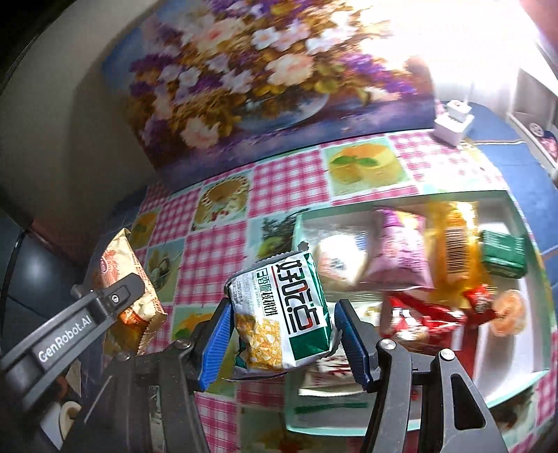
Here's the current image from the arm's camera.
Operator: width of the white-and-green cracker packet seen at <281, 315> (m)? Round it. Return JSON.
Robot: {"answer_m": 0.05}
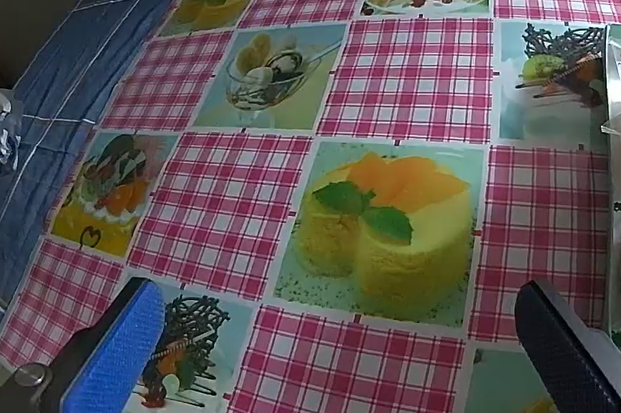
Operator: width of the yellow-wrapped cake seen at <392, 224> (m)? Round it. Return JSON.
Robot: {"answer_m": 0.11}
